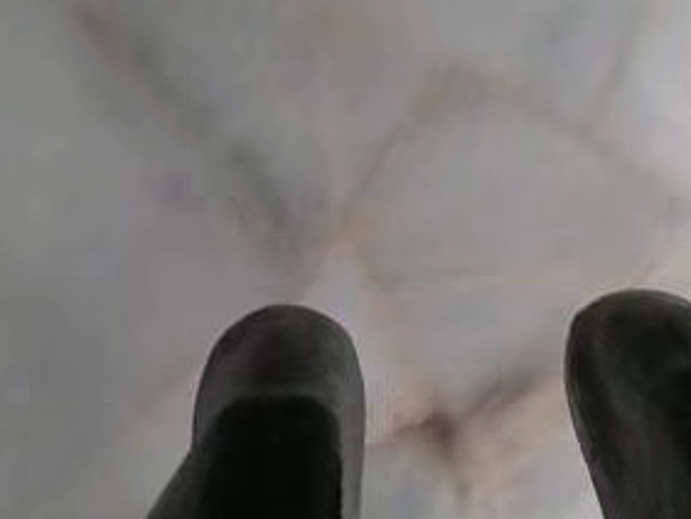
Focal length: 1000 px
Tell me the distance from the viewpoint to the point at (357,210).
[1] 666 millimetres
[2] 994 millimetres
1
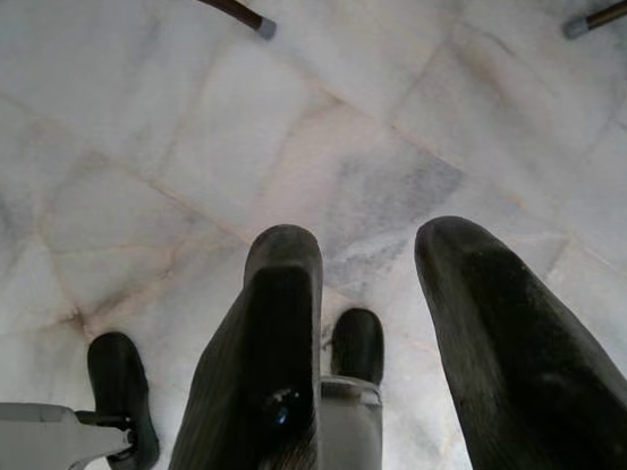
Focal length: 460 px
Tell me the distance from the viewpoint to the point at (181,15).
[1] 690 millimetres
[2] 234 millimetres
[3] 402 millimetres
1
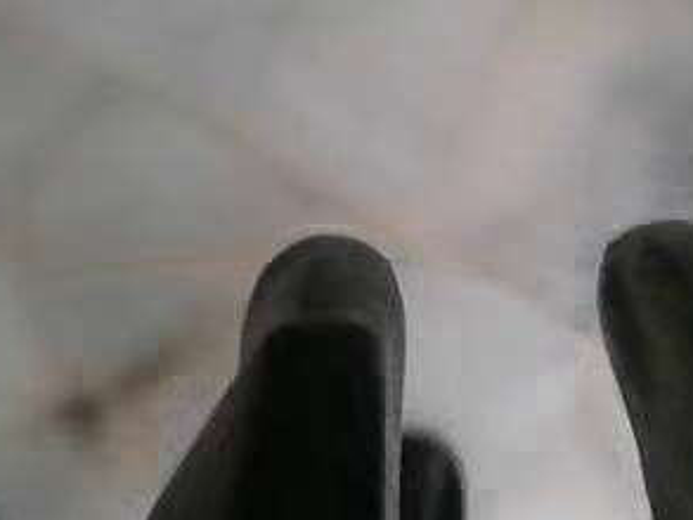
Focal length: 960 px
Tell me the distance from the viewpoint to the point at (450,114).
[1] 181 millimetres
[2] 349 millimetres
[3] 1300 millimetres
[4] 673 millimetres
4
